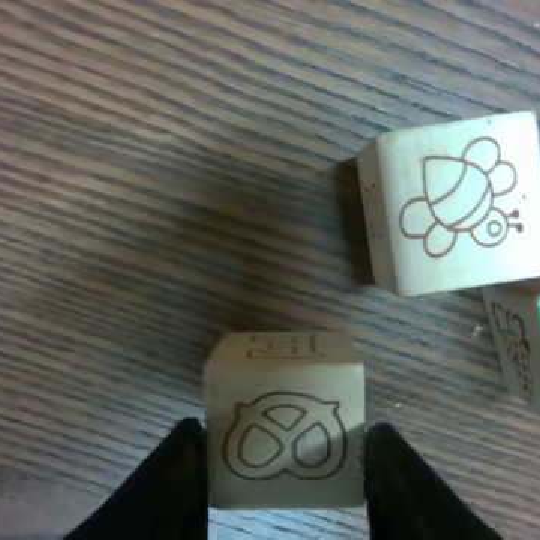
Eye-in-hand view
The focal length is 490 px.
Printed on a clear overhead transparency and flipped over, which side of the pretzel cube at (284,432) would the bee cube at (456,203) show up on, right or left?
left
Say someone nudges the bee cube at (456,203) straight toward the middle of the picture. Would it slide left or right?
left
Which side of the image centre has room free of the wooden block at (506,258), left or right?
left
To hold on to the wooden block at (506,258) with a single half-width crop, which side should I cut away, left or right?
left
In OpenGL-style texture coordinates with v = 0 at the bottom of the image, which has the greater v, the pretzel cube at (284,432) or the wooden block at (506,258)?
the wooden block
